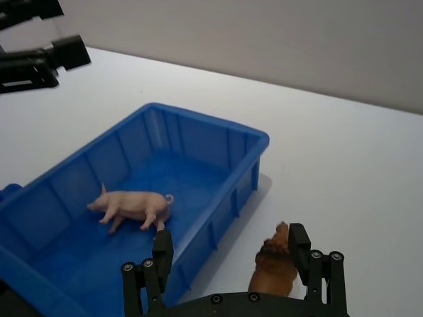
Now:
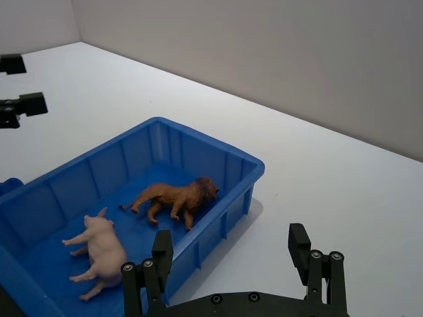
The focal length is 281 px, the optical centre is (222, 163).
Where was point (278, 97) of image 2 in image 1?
[272, 70]
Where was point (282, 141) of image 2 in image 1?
[282, 113]
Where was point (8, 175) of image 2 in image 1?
[7, 182]
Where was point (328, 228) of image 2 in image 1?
[341, 194]
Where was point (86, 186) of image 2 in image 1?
[87, 182]
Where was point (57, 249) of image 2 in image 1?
[68, 249]
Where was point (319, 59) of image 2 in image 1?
[310, 23]
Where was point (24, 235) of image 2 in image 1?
[31, 238]
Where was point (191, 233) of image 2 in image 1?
[202, 213]
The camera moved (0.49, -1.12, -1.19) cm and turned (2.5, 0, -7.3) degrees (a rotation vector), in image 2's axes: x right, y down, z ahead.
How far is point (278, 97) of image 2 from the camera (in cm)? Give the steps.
Match in image 1: (272, 70)
Lens distortion: small
Corrected for the turn = (272, 70) rotated by (-2.5, 0, 7.3) degrees = (282, 90)
Disparity in y = 90 − 97 = -7 px, too small to triangulate
Depth by eye ≈ 56.8 cm
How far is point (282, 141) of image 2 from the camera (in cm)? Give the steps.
Match in image 1: (282, 113)
Lens distortion: small
Corrected for the turn = (282, 113) rotated by (-2.5, 0, 7.3) degrees = (287, 133)
Disparity in y = 133 − 141 = -8 px, too small to triangulate
Depth by eye ≈ 48.9 cm
